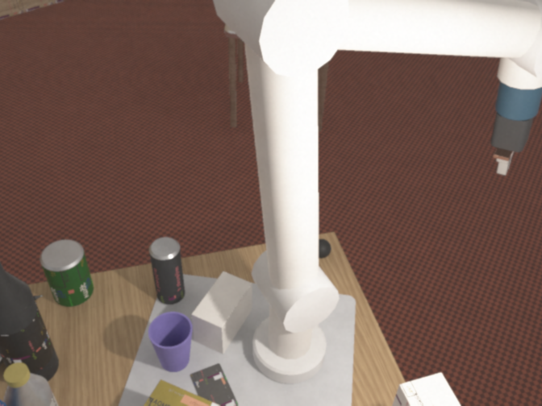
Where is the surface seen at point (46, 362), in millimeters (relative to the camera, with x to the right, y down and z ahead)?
(-362, 257, 936)

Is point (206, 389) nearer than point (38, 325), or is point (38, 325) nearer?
point (38, 325)

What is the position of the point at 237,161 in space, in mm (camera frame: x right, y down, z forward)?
(-139, -173, 2417)

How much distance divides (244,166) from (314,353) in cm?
149.0

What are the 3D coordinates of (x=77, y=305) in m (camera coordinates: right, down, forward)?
(-0.357, 0.189, 1.069)

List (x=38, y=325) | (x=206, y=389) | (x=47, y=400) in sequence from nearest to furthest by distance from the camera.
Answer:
(x=47, y=400), (x=38, y=325), (x=206, y=389)

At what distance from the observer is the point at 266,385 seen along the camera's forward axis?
965mm

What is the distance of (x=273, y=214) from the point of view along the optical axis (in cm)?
73.1

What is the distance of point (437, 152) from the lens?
2500 mm

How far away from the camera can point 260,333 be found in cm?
99.9

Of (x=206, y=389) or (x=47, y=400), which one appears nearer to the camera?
(x=47, y=400)

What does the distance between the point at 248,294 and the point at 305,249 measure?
10.97 inches

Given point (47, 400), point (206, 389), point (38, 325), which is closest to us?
point (47, 400)

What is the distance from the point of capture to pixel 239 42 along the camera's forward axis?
2.726 meters

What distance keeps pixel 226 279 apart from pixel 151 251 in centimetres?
14.0

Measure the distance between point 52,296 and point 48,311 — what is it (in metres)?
0.035

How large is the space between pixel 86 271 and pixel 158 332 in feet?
0.626

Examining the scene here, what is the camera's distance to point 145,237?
82.14 inches

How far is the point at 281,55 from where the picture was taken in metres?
0.536

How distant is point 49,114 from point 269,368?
2060mm

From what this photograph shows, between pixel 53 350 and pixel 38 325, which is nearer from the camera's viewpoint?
pixel 38 325

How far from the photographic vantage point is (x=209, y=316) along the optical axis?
0.968 metres

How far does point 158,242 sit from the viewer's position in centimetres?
101.4
